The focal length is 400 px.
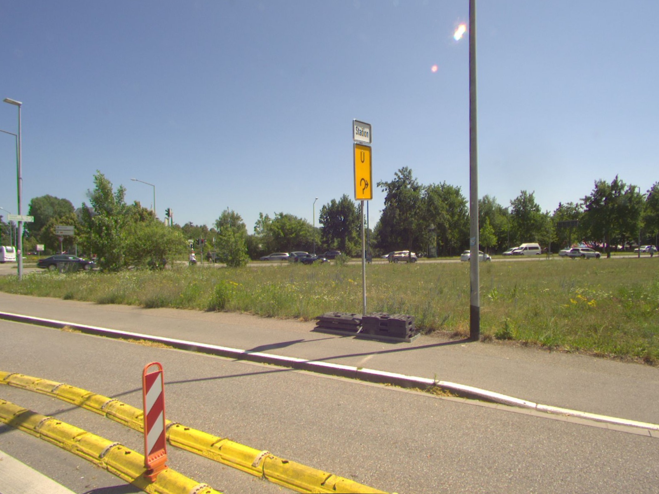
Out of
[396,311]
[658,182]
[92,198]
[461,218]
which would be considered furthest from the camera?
[461,218]

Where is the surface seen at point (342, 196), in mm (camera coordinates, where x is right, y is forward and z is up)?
(2338, 69398, 8265)

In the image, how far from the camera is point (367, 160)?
23.4ft

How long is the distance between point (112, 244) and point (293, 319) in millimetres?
20611

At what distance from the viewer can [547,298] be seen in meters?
11.2

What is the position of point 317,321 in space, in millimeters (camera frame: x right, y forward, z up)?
(-239, 8154, -1442)

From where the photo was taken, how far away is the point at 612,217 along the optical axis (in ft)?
174

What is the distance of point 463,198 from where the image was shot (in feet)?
237

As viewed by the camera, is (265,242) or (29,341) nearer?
(29,341)

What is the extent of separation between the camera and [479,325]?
20.9 ft

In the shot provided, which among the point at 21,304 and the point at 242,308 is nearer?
the point at 242,308

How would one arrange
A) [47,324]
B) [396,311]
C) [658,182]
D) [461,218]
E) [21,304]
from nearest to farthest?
[396,311]
[47,324]
[21,304]
[658,182]
[461,218]

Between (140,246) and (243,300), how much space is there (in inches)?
715

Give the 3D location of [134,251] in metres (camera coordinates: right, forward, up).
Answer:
(-12.14, 25.50, -0.30)

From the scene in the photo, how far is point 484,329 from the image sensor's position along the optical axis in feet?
22.3

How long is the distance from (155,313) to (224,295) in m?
1.67

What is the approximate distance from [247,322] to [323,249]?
6772 centimetres

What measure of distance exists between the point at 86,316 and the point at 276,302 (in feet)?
14.8

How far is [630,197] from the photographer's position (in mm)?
50827

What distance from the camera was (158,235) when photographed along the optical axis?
85.5ft

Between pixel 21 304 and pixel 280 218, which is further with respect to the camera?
pixel 280 218

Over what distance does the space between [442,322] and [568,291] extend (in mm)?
7482

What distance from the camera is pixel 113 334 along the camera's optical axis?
309 inches
